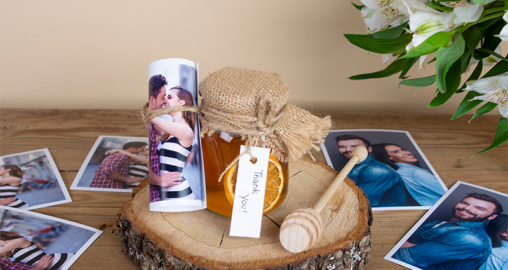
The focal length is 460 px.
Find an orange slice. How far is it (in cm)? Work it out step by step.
Position in the image: (270, 183)
Edge pixels: (224, 182), (283, 184)
Size in pixels = √((283 − 224)² + (184 − 182)²) = 59 px
Real size ≈ 5.2 cm
Depth = focal length × real size / size in pixels = 460 × 5.2 / 59 = 40.5 cm
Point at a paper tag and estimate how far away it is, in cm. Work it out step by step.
Position in the image: (249, 193)
Edge pixels: (244, 236), (256, 147)
Size in pixels = √((256 − 244)² + (236 − 147)²) = 90 px
Real size ≈ 7.5 cm
Depth = focal length × real size / size in pixels = 460 × 7.5 / 90 = 38.3 cm
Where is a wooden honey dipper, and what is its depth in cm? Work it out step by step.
Position in the image: (310, 218)
Edge pixels: (286, 249), (364, 147)
Size in pixels = √((364 − 286)² + (249 − 147)²) = 128 px
Real size ≈ 10.2 cm
Depth = focal length × real size / size in pixels = 460 × 10.2 / 128 = 36.7 cm
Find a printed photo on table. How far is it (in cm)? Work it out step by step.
Position in the image: (174, 138)
Edge pixels: (171, 58), (178, 211)
Size in pixels = √((178 − 171)² + (211 − 58)²) = 153 px
Real size ≈ 12.8 cm
Depth = focal length × real size / size in pixels = 460 × 12.8 / 153 = 38.5 cm
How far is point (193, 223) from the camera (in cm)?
40.6
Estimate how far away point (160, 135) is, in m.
0.38
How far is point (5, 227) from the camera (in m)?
0.45
